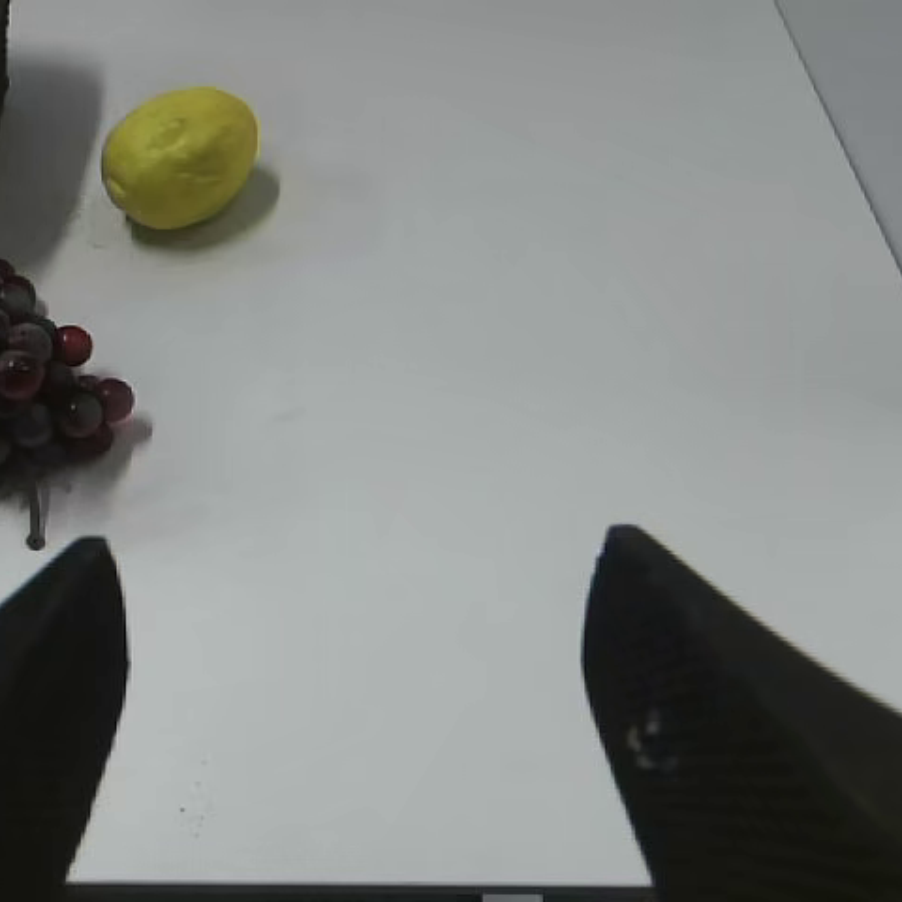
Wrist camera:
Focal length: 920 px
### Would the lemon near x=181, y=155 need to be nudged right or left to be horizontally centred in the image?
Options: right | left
right

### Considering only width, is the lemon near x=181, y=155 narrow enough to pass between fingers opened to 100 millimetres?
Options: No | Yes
Yes

